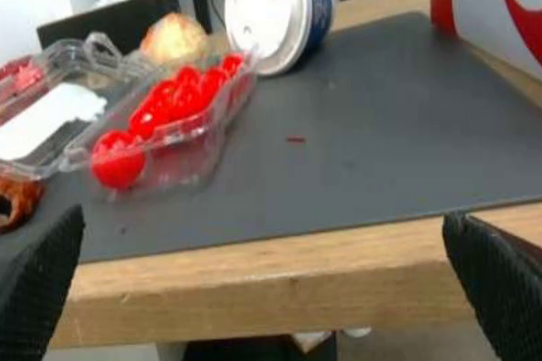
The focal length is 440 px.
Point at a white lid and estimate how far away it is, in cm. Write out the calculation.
Location: (269, 11)
Endpoints: (224, 12), (310, 4)
Span in pixels = sqrt((310 - 224)^2 + (12 - 4)^2) = 86 px
Physical span ≈ 8.4 cm
Distance = focal length * physical span / span in pixels = 440 * 8.4 / 86 = 43.0 cm
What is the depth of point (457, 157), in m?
0.220
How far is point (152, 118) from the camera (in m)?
0.320
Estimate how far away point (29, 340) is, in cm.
9.2
